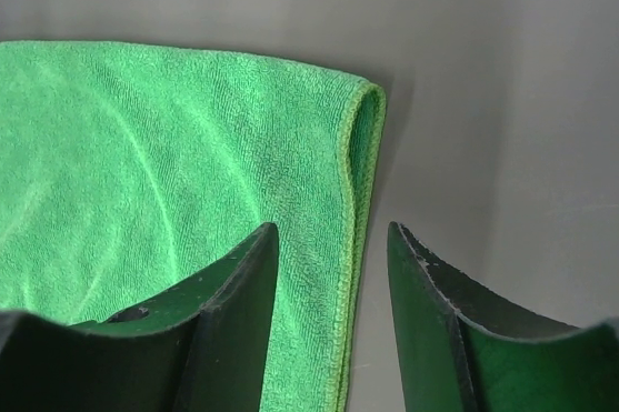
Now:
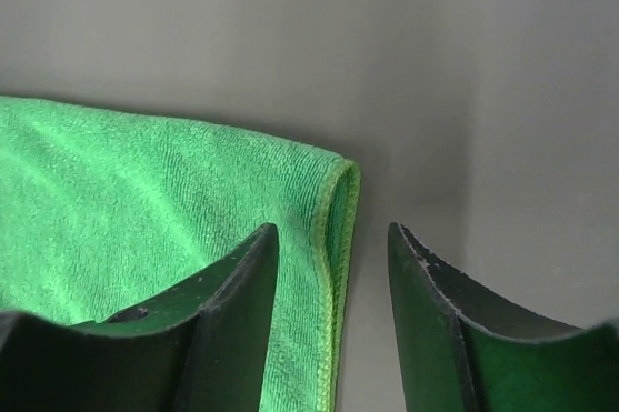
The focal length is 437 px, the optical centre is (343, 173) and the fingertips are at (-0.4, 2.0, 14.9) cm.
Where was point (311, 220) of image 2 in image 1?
[337, 133]
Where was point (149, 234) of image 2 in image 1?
[200, 156]
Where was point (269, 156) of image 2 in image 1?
[303, 78]
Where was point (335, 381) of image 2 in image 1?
[354, 294]
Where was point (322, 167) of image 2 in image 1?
[348, 87]
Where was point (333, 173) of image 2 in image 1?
[359, 92]
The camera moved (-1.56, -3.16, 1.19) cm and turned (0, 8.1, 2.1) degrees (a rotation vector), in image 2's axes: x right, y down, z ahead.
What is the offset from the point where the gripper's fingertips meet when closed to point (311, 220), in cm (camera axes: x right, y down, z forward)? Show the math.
Match in image 1: (337, 133)
Lens distortion: small
Without the rotation = (337, 133) rotated by (0, -8.1, -2.1) degrees = (273, 134)
Disparity in y = 134 − 220 = -86 px
Pixels from centre = 134 − 173 = -39 px
Depth = (focal length × move down − pixels from centre × move ahead) / disparity = (437 × (-3.16) − (-39) × 1.19) / (-86) = (-1380.92 − (-46.41)) / (-86) = -1334.51 / (-86) = 15.5 cm
Right of the camera = (x − centre x) × depth / focal length = (311 − 343) × 15.5 / 437 = -1.1 cm
Down from the camera = (y − centre y) × depth / focal length = (220 − 173) × 15.5 / 437 = 1.7 cm
Offset = (right, down, depth) − fingertips = (-1.1, 1.7, 15.5) − (-0.4, 2.0, 14.9) = (-0.7, -0.3, 0.6) cm
Between the fingers? maybe
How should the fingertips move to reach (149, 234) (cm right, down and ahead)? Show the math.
Match in image 1: (200, 156)
Lens distortion: small
Without the rotation = (200, 156) rotated by (0, -8.1, -2.1) degrees = (127, 162)
Disparity in y = 162 − 234 = -72 px
Pixels from centre = 162 − 173 = -11 px
Depth = (focal length × move down − pixels from centre × move ahead) / disparity = (437 × (-3.16) − (-11) × 1.19) / (-72) = (-1380.92 − (-13.09)) / (-72) = -1367.83 / (-72) = 19.0 cm
Right of the camera = (x − centre x) × depth / focal length = (149 − 343) × 19.0 / 437 = -8.4 cm
Down from the camera = (y − centre y) × depth / focal length = (234 − 173) × 19.0 / 437 = 2.7 cm
Offset = (right, down, depth) − fingertips = (-8.4, 2.7, 19.0) − (-0.4, 2.0, 14.9) = (-8.0, 0.7, 4.1) cm
Between the fingers? no
